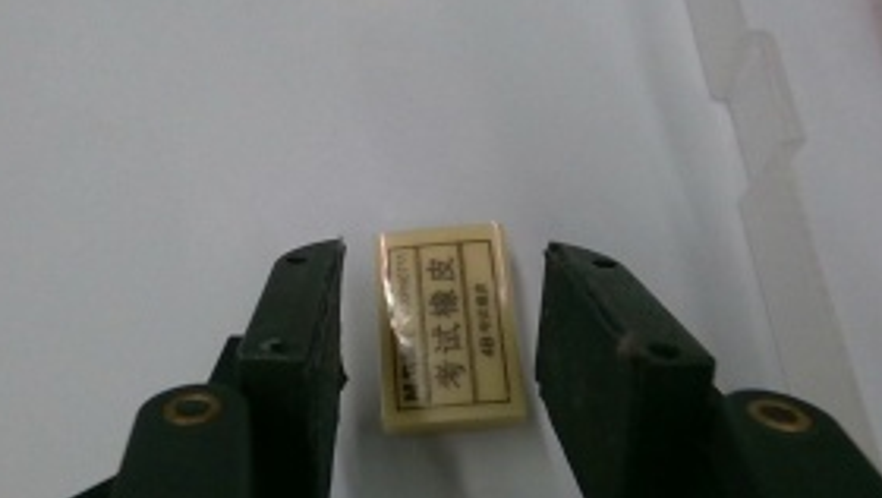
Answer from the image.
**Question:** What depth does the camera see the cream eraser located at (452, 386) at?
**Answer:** Approximately 10.6 centimetres

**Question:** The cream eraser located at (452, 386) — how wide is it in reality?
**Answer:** Approximately 2.1 centimetres

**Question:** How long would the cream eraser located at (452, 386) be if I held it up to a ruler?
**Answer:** Approximately 3.3 centimetres

